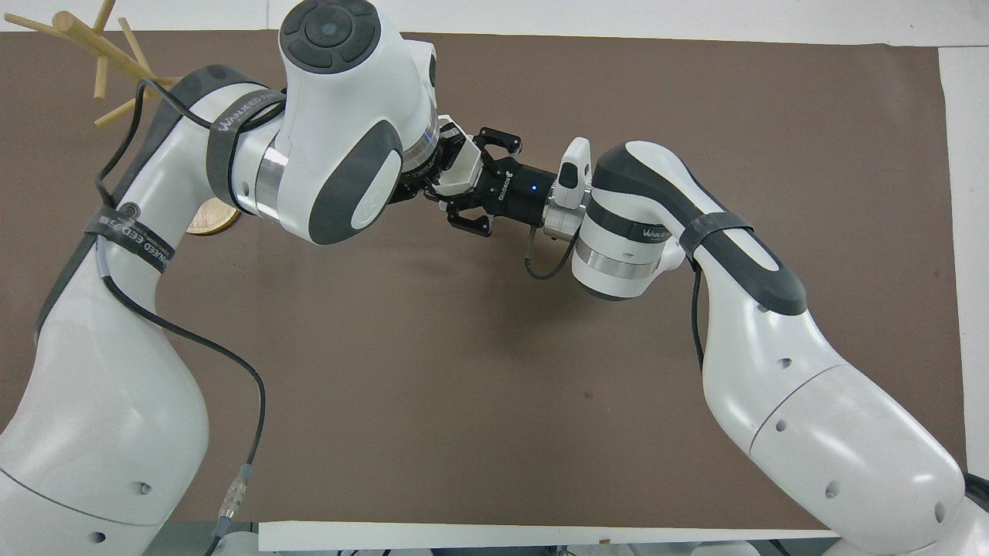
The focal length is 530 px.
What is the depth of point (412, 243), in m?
0.86
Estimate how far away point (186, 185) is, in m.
0.41
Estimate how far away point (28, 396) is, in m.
0.32
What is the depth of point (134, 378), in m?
0.33
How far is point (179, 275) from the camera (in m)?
0.85
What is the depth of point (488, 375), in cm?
84.1
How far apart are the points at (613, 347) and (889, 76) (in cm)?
65.2
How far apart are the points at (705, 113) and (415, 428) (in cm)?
70.5
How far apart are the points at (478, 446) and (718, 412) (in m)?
0.47
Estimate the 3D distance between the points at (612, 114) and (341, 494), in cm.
75.2
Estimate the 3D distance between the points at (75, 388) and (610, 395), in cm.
69.3
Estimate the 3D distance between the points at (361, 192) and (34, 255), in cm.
79.6
